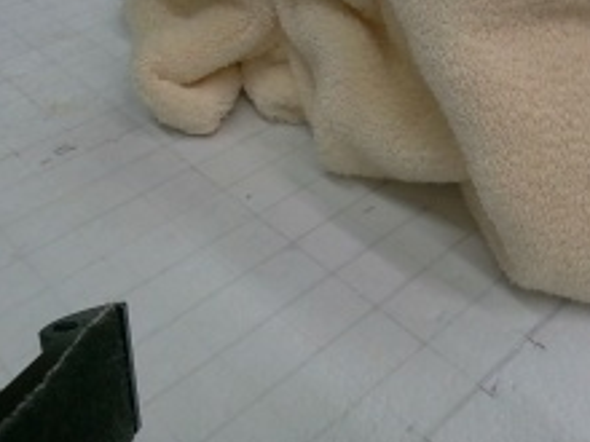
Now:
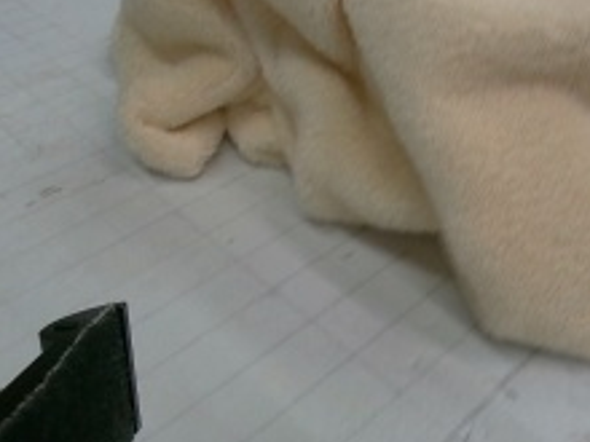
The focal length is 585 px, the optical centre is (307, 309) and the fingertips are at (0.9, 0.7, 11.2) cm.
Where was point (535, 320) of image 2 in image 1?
[564, 267]
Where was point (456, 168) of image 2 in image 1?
[484, 109]
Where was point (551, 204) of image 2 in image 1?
[582, 146]
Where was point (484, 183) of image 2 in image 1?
[513, 124]
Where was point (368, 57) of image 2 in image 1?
out of view
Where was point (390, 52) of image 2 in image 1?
out of view
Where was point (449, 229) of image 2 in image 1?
[476, 173]
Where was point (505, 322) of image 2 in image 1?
[533, 271]
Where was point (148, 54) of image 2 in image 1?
[162, 8]
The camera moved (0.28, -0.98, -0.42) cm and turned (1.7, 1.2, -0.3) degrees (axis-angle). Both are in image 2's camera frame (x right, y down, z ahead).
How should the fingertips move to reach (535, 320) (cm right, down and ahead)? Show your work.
In image 1: (564, 267)
Lens distortion: small
Without the rotation = (564, 267) rotated by (-1.7, -1.2, 0.3) degrees = (549, 286)
Shift in y = 286 − 320 = -34 px
Pixels from centre = 286 − 309 = -23 px
Depth = (focal length × move down − pixels from centre × move ahead) ÷ shift = (585 × (-0.98) − (-23) × (-0.42)) ÷ (-34) = (-573.3 − 9.66) ÷ (-34) = -582.96 ÷ (-34) = 17.1 cm
Right of the camera = (x − centre x) × depth ÷ focal length = (535 − 307) × 17.1 ÷ 585 = 6.7 cm
Down from the camera = (y − centre y) × depth ÷ focal length = (320 − 309) × 17.1 ÷ 585 = 0.3 cm
Offset = (right, down, depth) − fingertips = (6.7, 0.3, 17.1) − (0.9, 0.7, 11.2) = (5.8, -0.4, 5.9) cm
If I closed now, would that point be between the fingertips? no
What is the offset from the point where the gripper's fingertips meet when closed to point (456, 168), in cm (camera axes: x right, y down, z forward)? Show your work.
In image 1: (484, 109)
Lens distortion: small
Without the rotation = (484, 109) rotated by (-1.7, -1.2, 0.3) degrees = (470, 130)
Shift in y = 130 − 168 = -38 px
Pixels from centre = 130 − 309 = -179 px
Depth = (focal length × move down − pixels from centre × move ahead) ÷ shift = (585 × (-0.98) − (-179) × (-0.42)) ÷ (-38) = (-573.3 − 75.18) ÷ (-38) = -648.48 ÷ (-38) = 17.1 cm
Right of the camera = (x − centre x) × depth ÷ focal length = (456 − 307) × 17.1 ÷ 585 = 4.4 cm
Down from the camera = (y − centre y) × depth ÷ focal length = (168 − 309) × 17.1 ÷ 585 = -4.1 cm
Offset = (right, down, depth) − fingertips = (4.4, -4.1, 17.1) − (0.9, 0.7, 11.2) = (3.5, -4.8, 5.9) cm
If I closed now, would that point be between the fingertips? no
